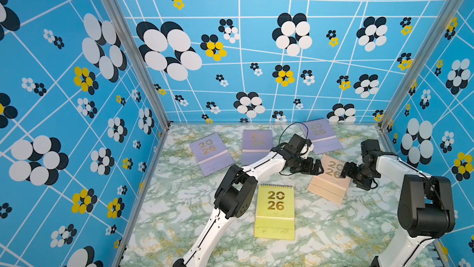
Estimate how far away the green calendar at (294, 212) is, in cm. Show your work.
True span ≈ 21.0 cm
Opposite edges: (294, 186), (295, 239)
Span in pixels = √((295 − 294)² + (239 − 186)²) = 53 px
Focal length ≈ 230 px
Depth = focal length × true span / span in pixels = 230 × 21.0 / 53 = 91.1 cm
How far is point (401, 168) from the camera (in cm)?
60.9
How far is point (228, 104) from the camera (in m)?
1.176
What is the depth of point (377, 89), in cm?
110.2
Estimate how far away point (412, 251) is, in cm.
55.9
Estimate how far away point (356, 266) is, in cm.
79.3
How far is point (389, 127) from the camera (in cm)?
122.0
